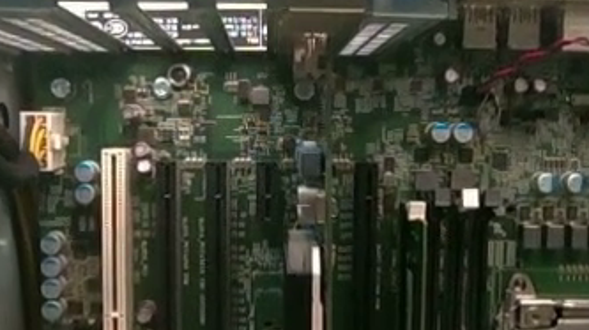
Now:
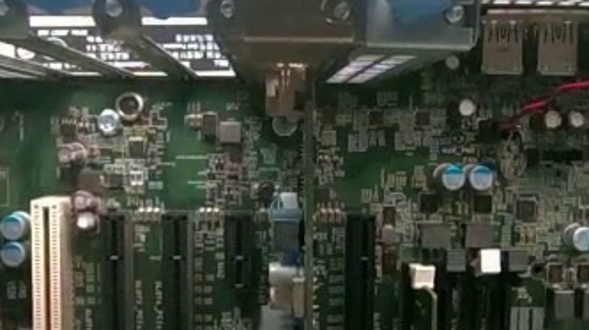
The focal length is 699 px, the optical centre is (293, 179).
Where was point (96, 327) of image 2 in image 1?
[150, 255]
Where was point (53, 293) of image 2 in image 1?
[119, 224]
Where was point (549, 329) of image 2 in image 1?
[519, 258]
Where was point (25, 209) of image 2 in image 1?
[94, 157]
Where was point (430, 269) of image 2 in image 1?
[422, 204]
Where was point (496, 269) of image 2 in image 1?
[475, 204]
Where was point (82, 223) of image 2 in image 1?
[141, 168]
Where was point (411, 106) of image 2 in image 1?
[406, 76]
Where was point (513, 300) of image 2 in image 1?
[490, 234]
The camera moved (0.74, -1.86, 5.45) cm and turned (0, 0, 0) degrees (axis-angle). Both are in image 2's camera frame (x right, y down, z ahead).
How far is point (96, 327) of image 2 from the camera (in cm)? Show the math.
In image 1: (150, 255)
Lens distortion: small
Without the rotation = (150, 255) rotated by (0, 0, 0) degrees = (150, 255)
Parallax in y = 255 - 327 = -72 px
Pixels from centre = 255 - 179 = 76 px
Depth = (focal length * move down - pixels from centre * move ahead) / parallax = (699 * (-1.86) - 76 * 5.45) / (-72) = (-1300.14 - 414.2) / (-72) = -1714.34 / (-72) = 23.8 cm
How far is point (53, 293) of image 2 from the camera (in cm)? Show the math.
In image 1: (119, 224)
Lens distortion: small
Without the rotation = (119, 224) rotated by (0, 0, 0) degrees = (119, 224)
Parallax in y = 224 - 293 = -69 px
Pixels from centre = 224 - 179 = 45 px
Depth = (focal length * move down - pixels from centre * move ahead) / parallax = (699 * (-1.86) - 45 * 5.45) / (-69) = (-1300.14 - 245.25) / (-69) = -1545.39 / (-69) = 22.4 cm
